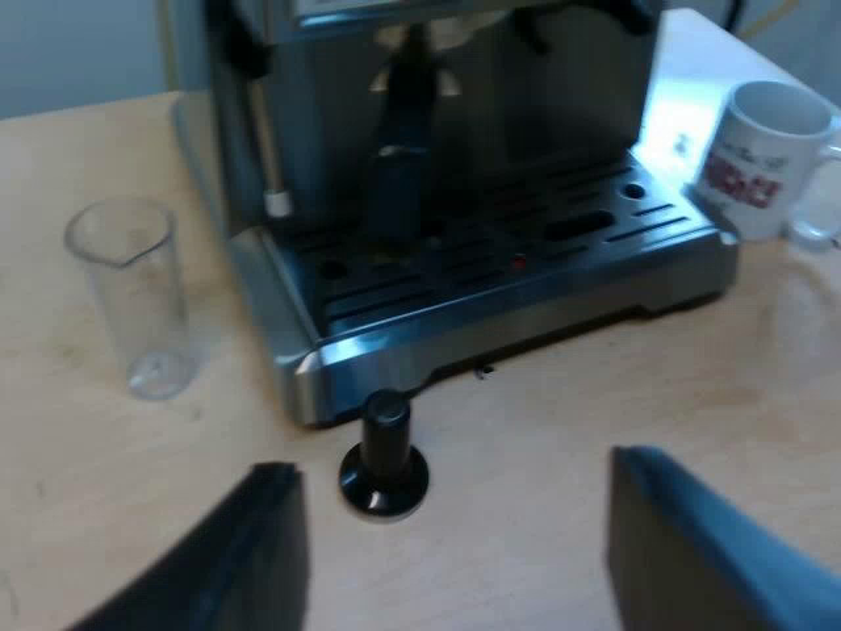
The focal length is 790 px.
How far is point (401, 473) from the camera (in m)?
0.421
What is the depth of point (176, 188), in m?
0.616
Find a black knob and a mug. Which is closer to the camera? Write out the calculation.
Black knob: pixel (384, 455), depth ≈ 40.2 cm
Mug: pixel (761, 158), depth ≈ 56.3 cm
Depths: 40.2 < 56.3
Closer: black knob
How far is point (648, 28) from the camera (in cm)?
45.5
